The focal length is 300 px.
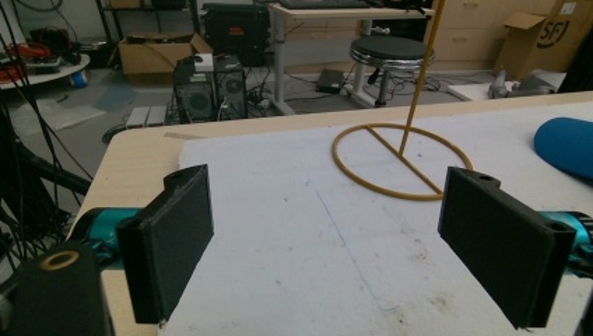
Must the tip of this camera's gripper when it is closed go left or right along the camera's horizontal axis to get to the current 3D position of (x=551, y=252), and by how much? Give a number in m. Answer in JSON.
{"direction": "right", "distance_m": 0.043}

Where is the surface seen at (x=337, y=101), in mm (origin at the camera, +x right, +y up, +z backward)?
(291, 473, -2160)

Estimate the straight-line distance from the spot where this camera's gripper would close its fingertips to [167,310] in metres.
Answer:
0.064

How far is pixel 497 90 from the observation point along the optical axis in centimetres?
222.9

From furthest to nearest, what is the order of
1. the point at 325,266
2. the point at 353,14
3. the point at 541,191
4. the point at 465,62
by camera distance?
the point at 465,62
the point at 353,14
the point at 541,191
the point at 325,266

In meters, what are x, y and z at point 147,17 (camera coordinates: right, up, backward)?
(-1.337, 1.349, -2.699)

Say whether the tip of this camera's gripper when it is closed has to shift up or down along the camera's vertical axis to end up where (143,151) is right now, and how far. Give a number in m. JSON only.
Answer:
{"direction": "up", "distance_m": 0.028}

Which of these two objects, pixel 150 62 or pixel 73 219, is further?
pixel 150 62

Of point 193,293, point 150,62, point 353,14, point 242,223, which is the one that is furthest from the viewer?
point 150,62

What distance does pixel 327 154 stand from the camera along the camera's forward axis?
1.189 feet

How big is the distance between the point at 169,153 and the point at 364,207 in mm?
252

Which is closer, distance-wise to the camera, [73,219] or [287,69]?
[73,219]

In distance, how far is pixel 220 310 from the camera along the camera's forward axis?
20.1 centimetres

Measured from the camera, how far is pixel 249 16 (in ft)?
8.159

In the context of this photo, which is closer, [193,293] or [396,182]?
[193,293]

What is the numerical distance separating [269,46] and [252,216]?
2677mm

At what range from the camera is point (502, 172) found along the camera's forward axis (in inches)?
13.54

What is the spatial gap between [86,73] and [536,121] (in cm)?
300.9

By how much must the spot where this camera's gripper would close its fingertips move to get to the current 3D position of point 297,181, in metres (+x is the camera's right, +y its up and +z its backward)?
(-0.009, -0.006, -0.205)

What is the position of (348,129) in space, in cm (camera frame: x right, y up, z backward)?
(7.0, 5.2, -40.9)

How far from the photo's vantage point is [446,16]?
2.565 meters

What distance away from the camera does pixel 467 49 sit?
275.0 centimetres

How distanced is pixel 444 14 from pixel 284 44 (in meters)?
1.582

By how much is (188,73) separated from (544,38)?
2689 mm

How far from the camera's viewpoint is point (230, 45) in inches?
103.64

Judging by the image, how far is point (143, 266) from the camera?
0.067 m

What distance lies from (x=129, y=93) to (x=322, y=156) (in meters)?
2.253
